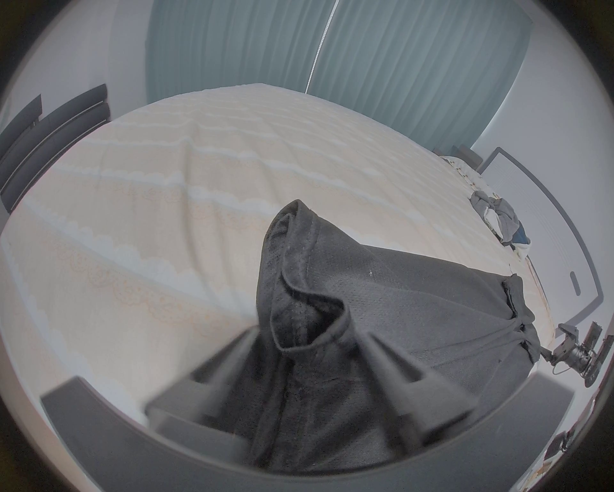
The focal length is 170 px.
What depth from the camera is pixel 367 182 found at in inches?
8.50

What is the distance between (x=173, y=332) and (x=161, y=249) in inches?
2.15

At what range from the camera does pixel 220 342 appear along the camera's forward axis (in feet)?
0.241

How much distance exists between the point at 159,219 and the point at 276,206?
0.308ft

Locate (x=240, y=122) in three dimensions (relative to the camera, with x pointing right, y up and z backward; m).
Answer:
(-0.115, 0.217, -0.236)

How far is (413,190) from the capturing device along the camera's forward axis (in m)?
0.265

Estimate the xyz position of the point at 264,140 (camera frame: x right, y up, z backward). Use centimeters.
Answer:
(-5.9, 14.9, -20.6)

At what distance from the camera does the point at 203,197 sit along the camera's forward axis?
122mm

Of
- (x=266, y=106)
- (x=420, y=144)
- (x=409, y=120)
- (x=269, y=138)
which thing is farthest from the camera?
(x=420, y=144)

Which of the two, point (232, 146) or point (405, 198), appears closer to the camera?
point (232, 146)

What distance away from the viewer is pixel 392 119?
111.7cm

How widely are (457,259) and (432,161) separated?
2.502 ft

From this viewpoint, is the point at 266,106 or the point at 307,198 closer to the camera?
the point at 307,198

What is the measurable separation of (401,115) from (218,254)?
5.674 ft

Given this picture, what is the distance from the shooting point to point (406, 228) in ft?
0.593

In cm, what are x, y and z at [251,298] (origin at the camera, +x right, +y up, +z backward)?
(-3.2, -3.1, -9.3)

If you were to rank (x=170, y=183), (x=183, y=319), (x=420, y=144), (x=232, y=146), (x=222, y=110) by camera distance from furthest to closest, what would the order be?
1. (x=420, y=144)
2. (x=222, y=110)
3. (x=232, y=146)
4. (x=170, y=183)
5. (x=183, y=319)

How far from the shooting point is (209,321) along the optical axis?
78mm

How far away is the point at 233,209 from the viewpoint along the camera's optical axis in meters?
0.124

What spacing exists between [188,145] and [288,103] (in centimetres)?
44.1

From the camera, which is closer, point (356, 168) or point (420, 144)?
point (356, 168)

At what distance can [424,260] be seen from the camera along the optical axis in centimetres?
16.2

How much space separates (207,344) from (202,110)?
419 millimetres
